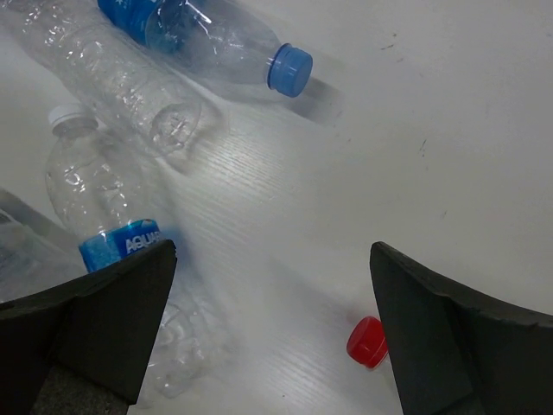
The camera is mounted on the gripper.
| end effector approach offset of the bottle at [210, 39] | 18.6cm |
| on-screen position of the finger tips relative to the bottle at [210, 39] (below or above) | Below |
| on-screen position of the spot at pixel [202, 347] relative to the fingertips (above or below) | Below |
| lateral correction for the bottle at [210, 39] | Left |
